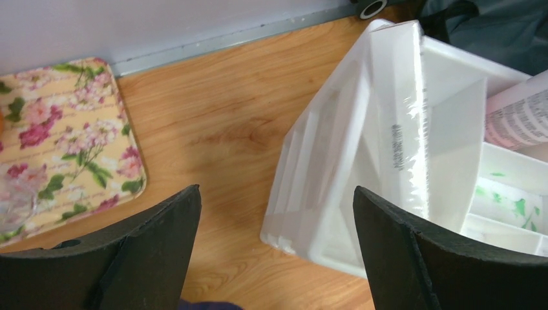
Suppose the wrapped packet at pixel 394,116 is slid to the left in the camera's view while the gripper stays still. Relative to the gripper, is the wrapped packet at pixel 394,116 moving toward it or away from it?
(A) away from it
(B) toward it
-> B
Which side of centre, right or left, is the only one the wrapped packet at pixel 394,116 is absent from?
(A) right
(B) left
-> B
